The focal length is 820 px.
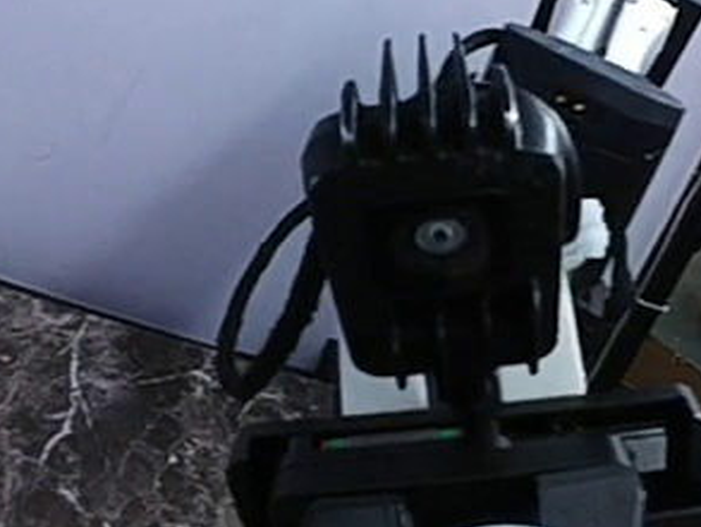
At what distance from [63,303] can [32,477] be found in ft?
0.768

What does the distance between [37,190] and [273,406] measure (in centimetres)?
30.8

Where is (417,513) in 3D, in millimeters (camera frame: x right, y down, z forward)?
(12, 48, 153)

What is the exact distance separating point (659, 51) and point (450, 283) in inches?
14.12

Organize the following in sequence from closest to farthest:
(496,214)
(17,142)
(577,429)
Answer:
1. (496,214)
2. (577,429)
3. (17,142)

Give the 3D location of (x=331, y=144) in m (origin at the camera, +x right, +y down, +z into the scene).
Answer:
(-0.003, -0.017, 0.118)

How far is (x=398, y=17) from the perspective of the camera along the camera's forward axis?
69.1 centimetres

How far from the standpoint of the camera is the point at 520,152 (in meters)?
0.111

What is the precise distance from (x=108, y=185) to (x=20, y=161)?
9.2cm

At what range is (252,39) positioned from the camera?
69.9cm

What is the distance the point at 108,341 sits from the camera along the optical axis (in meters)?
0.704

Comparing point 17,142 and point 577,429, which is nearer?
point 577,429

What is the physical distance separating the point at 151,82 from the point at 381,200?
2.106ft

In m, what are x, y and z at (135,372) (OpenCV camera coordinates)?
(-0.184, 0.091, 0.681)

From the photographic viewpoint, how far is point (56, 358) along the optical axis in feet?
2.149

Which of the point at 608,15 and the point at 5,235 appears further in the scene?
the point at 5,235

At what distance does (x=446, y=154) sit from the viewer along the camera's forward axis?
113mm

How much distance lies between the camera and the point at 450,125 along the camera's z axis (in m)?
0.115

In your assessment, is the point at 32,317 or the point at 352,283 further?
the point at 32,317

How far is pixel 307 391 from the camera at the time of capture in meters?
0.746

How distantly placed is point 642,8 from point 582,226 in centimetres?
25.9

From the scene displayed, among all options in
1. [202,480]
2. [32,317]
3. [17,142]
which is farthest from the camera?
[17,142]

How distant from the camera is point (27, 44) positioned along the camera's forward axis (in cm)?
69.5
